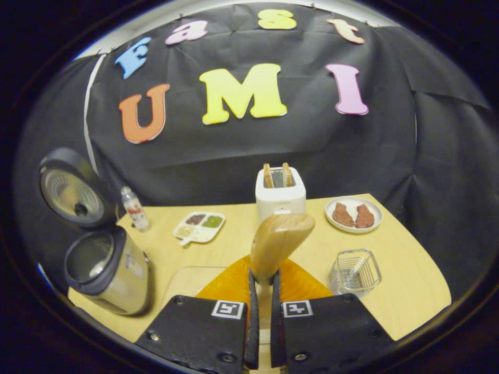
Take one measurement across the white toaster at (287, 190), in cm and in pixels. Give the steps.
Real size ≈ 12.4 cm
Edges: (255, 196), (305, 188)
Size in the image = sqrt((305 - 255)^2 + (196 - 188)^2) = 51 px
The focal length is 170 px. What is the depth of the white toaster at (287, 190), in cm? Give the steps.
Depth = focal length * real size / size in the image = 170 * 12.4 / 51 = 41.3 cm
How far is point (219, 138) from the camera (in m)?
0.66
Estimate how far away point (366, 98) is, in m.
0.56
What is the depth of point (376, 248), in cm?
34.9
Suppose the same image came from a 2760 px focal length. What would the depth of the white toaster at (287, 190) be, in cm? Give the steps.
Depth = focal length * real size / size in the image = 2760 * 12.4 / 51 = 671.1 cm
